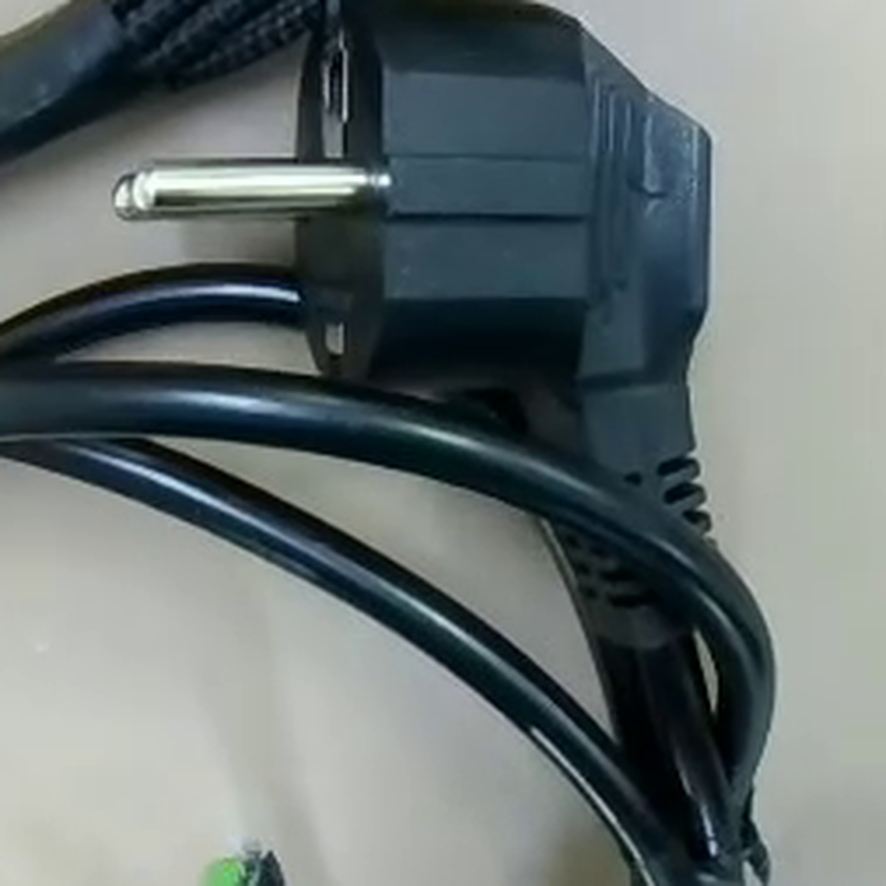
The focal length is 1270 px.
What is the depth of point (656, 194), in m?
0.113
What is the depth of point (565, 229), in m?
0.108
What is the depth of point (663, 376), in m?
0.121
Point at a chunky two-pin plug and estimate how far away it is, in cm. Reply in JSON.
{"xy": [499, 201], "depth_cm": 10.5}
